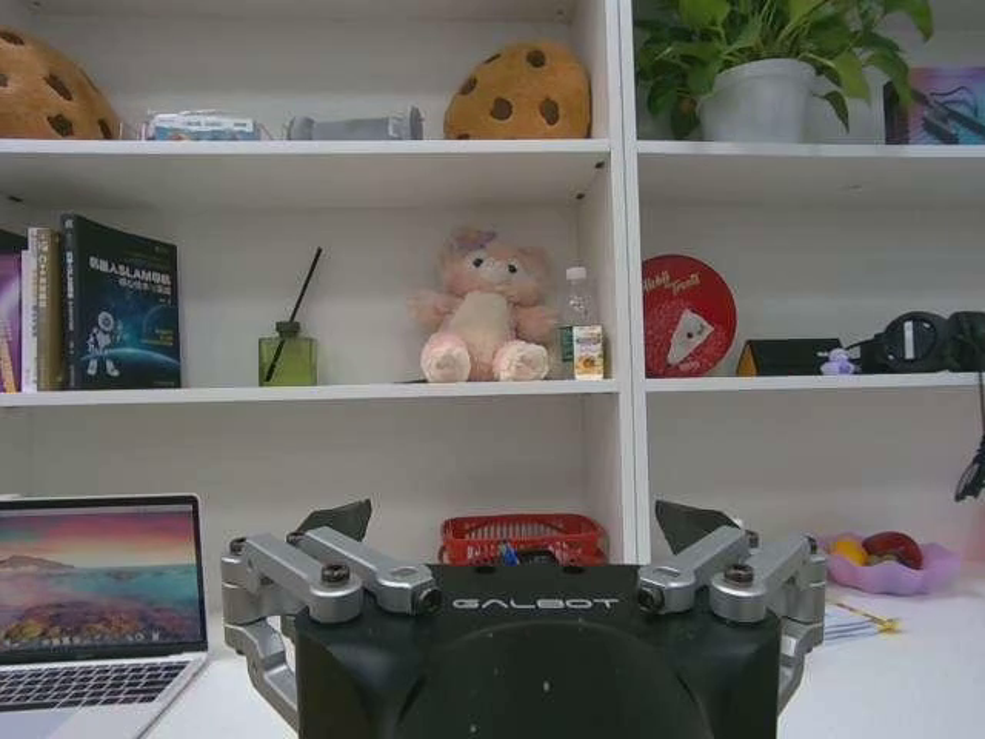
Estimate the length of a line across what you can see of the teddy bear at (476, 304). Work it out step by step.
Actual span ≈ 21.1 cm
Opposite edges: (411, 306), (542, 303)
Span in pixels = sqrt((542 - 411)^2 + (306 - 303)^2) = 131 px
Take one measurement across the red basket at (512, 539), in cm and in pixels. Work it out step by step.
Actual span ≈ 23.3 cm
Opposite edges: (442, 539), (604, 539)
Span in pixels = 604 - 442 = 162 px
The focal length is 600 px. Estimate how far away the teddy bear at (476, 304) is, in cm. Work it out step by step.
Depth = focal length * actual span / span in pixels = 600 * 21.1 / 131 = 96.6 cm
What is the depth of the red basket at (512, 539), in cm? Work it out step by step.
Depth = focal length * actual span / span in pixels = 600 * 23.3 / 162 = 86.3 cm
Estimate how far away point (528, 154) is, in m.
0.818
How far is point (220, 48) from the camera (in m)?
1.021
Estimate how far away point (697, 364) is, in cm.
97.5
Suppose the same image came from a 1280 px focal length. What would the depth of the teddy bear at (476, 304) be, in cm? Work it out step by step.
Depth = focal length * actual span / span in pixels = 1280 * 21.1 / 131 = 206.2 cm
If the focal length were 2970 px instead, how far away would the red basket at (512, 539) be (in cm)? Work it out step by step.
Depth = focal length * actual span / span in pixels = 2970 * 23.3 / 162 = 427.2 cm
